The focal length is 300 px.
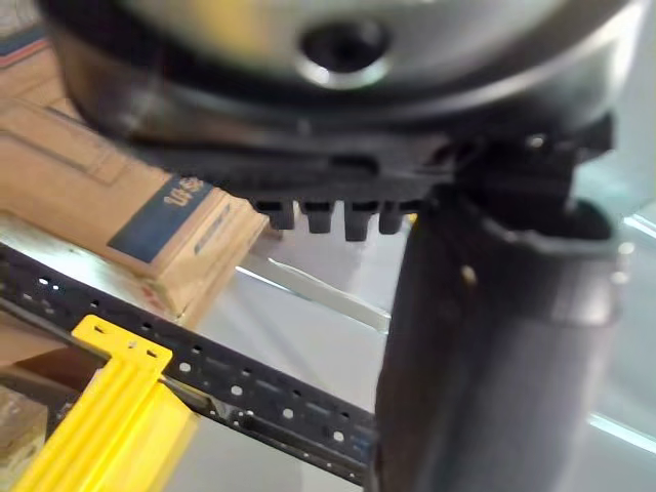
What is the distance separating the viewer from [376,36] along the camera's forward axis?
0.135 ft

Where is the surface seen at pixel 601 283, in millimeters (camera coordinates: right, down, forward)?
(37, 3, 43)

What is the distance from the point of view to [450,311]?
5.6cm

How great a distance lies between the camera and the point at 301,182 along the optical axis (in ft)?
0.213

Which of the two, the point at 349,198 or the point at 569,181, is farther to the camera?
the point at 349,198

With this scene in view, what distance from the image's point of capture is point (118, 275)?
1.528 feet

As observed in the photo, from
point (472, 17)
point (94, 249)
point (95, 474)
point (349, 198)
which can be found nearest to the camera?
point (472, 17)

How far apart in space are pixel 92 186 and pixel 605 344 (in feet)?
2.096

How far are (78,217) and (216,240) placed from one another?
20.7 cm

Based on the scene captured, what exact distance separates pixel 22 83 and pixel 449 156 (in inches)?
33.27

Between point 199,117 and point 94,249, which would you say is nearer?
point 199,117

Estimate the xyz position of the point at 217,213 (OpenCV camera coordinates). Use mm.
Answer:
(-221, -87, 546)

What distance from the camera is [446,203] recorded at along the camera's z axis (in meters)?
0.058

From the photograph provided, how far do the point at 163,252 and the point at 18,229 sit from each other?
0.207 meters

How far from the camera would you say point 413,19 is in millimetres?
40

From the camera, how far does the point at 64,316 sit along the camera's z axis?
311mm

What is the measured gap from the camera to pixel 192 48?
43mm

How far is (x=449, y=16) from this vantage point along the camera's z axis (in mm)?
40

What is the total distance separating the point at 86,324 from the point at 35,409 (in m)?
0.154

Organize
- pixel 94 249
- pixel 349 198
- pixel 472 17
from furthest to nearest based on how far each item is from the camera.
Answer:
pixel 94 249 → pixel 349 198 → pixel 472 17

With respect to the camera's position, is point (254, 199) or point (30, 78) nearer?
point (254, 199)

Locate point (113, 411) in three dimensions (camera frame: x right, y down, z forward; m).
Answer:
(-0.215, 0.141, 0.287)

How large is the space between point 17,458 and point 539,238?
527mm
